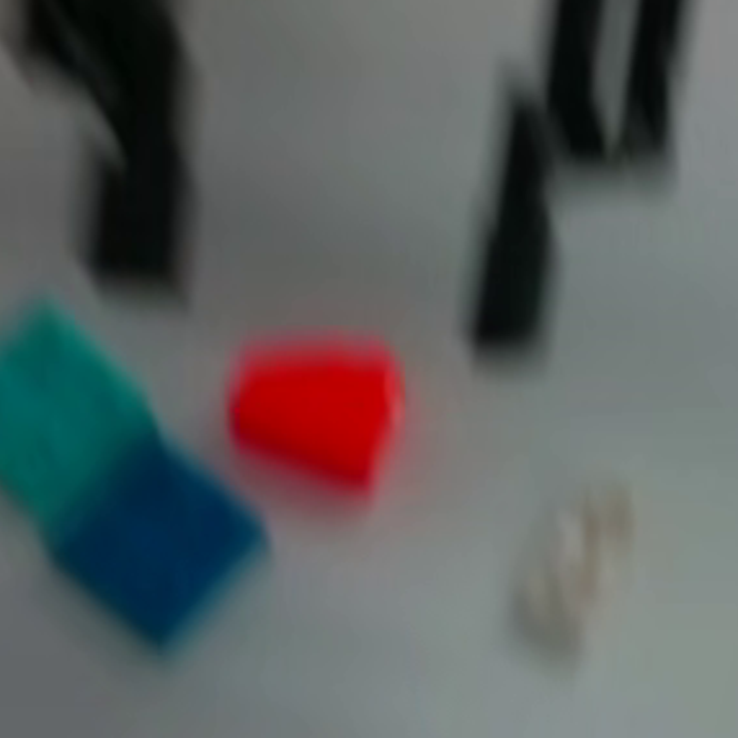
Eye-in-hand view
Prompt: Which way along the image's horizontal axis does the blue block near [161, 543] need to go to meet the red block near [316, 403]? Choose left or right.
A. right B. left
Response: A

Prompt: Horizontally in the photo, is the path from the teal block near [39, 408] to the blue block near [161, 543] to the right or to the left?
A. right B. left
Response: A

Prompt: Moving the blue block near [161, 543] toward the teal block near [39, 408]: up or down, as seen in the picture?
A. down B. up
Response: B

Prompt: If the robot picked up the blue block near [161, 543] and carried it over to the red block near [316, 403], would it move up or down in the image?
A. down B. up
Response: B

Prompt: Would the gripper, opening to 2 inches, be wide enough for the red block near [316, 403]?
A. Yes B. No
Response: A

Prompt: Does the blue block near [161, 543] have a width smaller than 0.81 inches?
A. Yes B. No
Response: B

